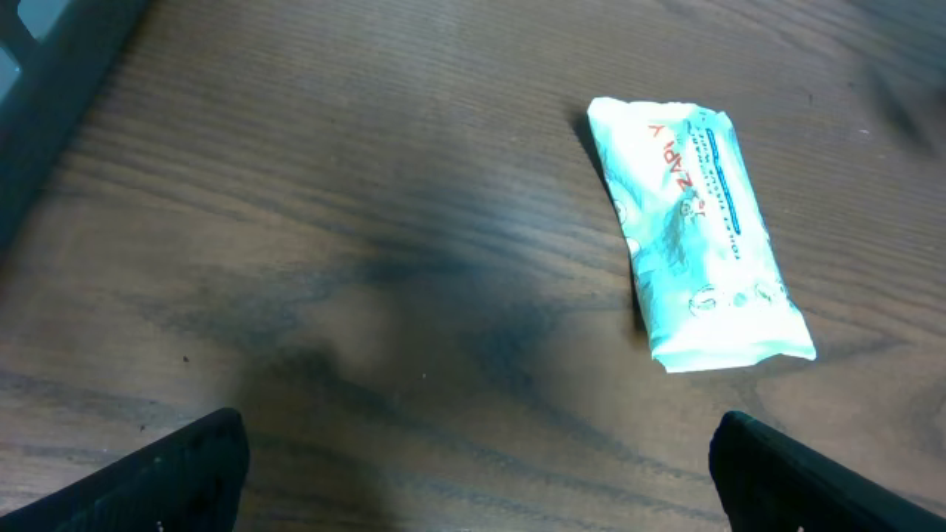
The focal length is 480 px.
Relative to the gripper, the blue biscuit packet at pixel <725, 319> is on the right.
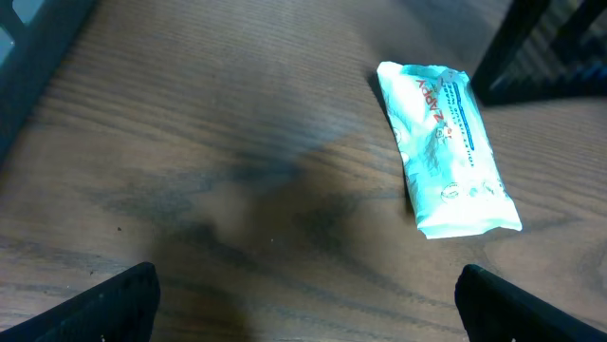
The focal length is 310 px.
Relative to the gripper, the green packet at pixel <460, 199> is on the right.
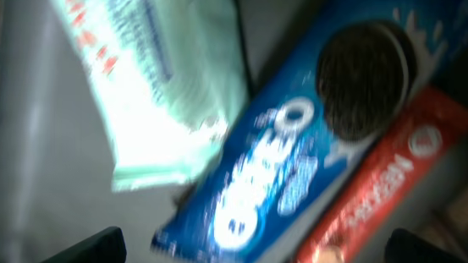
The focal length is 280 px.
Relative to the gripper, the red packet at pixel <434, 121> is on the right.
